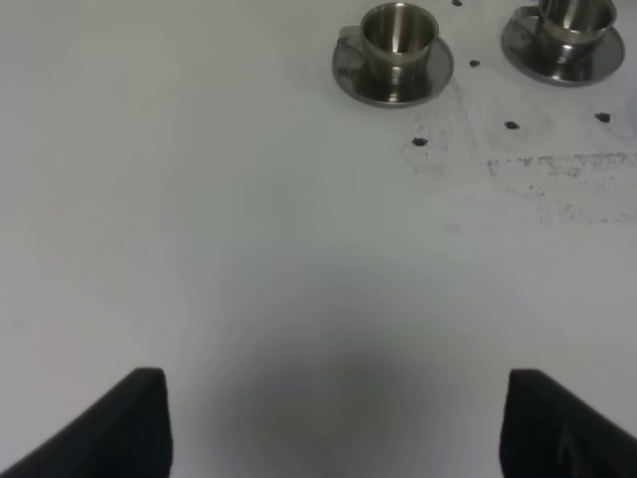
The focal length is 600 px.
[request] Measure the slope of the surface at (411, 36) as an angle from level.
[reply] 50 deg
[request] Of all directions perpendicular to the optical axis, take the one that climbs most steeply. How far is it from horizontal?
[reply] 32 deg
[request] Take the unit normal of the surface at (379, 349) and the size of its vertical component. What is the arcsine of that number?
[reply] 90 deg
